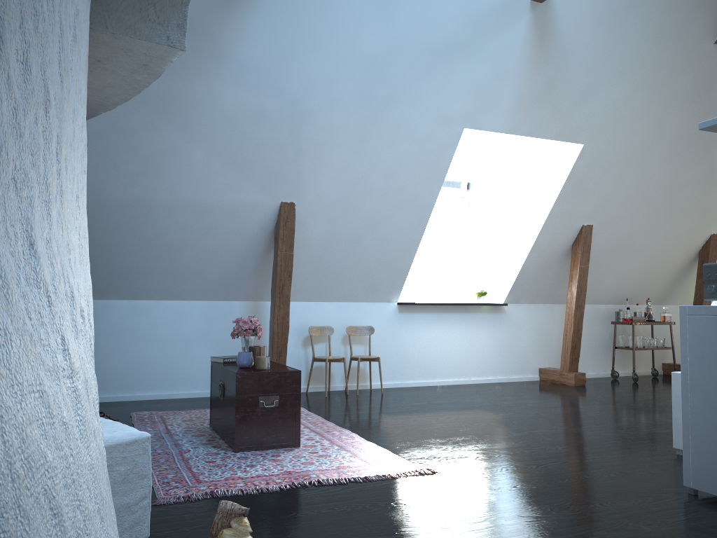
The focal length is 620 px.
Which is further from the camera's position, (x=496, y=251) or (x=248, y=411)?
(x=496, y=251)

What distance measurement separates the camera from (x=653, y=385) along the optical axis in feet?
23.9

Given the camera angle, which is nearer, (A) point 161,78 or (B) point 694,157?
(A) point 161,78

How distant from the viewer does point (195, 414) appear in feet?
16.9

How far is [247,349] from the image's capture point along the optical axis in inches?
179

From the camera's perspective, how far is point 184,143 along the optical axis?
5.12m

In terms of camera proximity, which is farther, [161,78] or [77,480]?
[161,78]

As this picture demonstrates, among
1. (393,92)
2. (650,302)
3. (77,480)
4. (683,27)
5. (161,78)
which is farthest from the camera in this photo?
(650,302)

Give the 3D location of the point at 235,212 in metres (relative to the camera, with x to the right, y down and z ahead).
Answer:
(-1.12, -0.52, 5.68)

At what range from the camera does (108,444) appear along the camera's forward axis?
116 cm

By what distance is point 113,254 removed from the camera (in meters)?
5.57

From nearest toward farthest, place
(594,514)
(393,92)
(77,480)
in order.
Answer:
(77,480) → (594,514) → (393,92)

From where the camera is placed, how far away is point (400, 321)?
7036 mm

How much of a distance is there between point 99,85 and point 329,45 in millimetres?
3922

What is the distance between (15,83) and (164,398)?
5851 millimetres

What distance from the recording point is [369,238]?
6331 mm

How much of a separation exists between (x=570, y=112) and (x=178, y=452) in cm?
473

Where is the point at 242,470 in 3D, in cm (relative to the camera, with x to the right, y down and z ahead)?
(-64, 111, 341)

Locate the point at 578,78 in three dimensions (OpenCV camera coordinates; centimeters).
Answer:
(207, -180, 587)

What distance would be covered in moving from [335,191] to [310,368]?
1.87m

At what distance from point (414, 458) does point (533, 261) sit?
4136 mm

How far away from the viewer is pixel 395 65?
5.24m

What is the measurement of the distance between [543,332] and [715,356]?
4.95 metres
